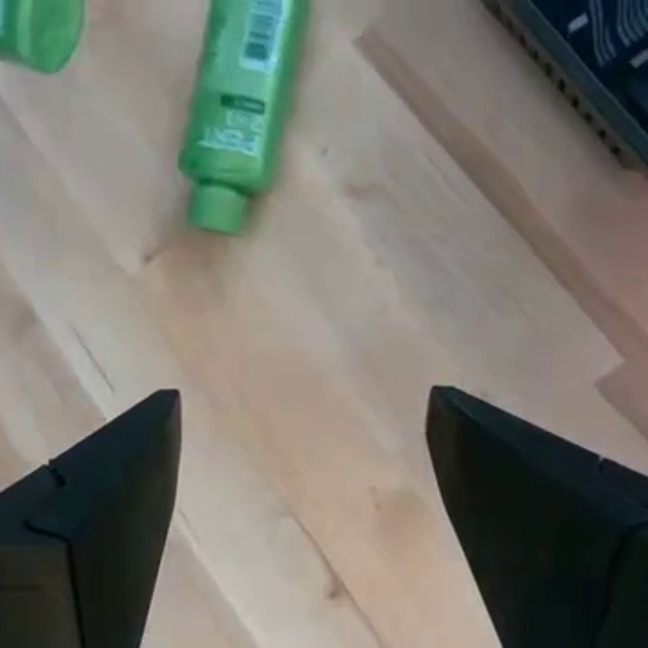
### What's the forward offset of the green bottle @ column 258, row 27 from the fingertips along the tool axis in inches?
5.5 inches.

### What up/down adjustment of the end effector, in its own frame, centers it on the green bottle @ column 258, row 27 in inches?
Nudge it 3.2 inches up.

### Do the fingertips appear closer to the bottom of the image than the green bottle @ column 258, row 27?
Yes.

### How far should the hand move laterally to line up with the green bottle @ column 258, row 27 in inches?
From here, 0.5 inches to the left.

